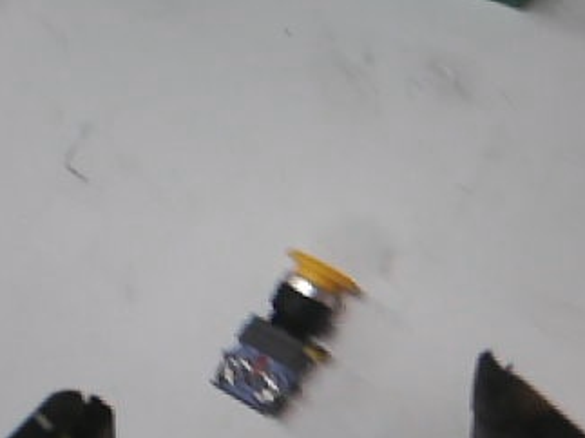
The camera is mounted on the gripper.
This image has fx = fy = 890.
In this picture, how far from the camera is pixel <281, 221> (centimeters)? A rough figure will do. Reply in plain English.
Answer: The depth of pixel <281, 221> is 46 cm.
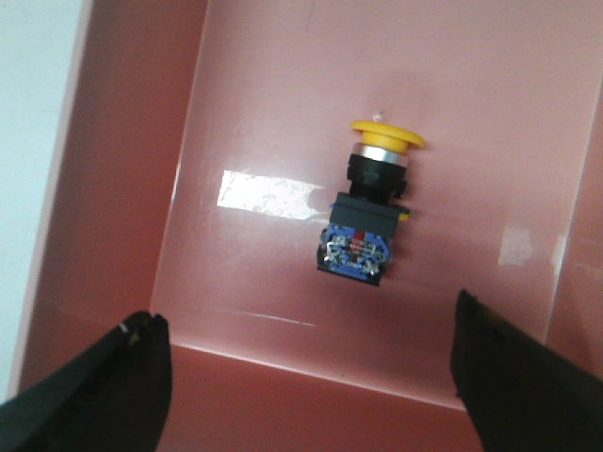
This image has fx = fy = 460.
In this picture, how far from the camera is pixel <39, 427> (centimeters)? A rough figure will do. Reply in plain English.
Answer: The depth of pixel <39, 427> is 7 cm.
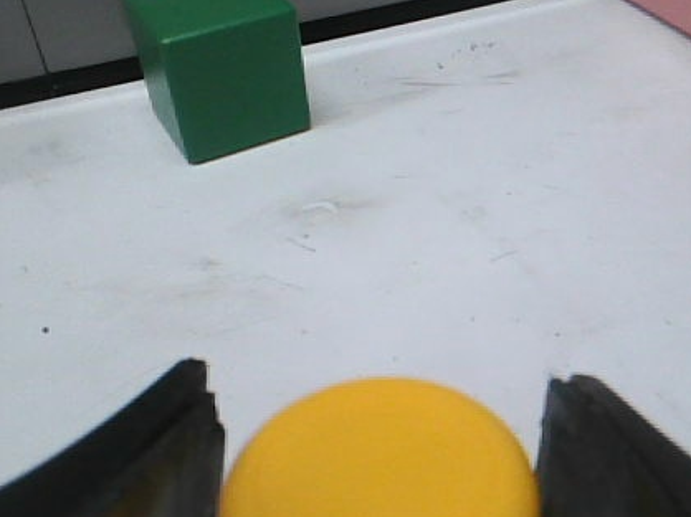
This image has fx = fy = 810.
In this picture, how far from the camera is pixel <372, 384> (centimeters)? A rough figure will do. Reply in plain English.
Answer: The depth of pixel <372, 384> is 11 cm.
